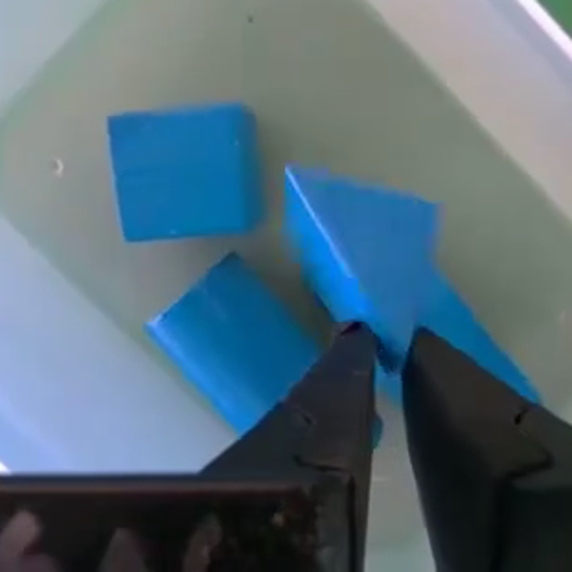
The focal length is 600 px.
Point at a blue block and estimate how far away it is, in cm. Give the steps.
Pixel: (179, 148)
Edge pixels: (179, 107), (192, 235)
Span in pixels = √((192 − 179)² + (235 − 107)²) = 129 px
True span ≈ 2.9 cm
Depth = focal length × true span / span in pixels = 600 × 2.9 / 129 = 13.5 cm
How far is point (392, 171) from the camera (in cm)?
16.5
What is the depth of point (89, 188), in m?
0.169
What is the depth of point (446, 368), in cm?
8.5
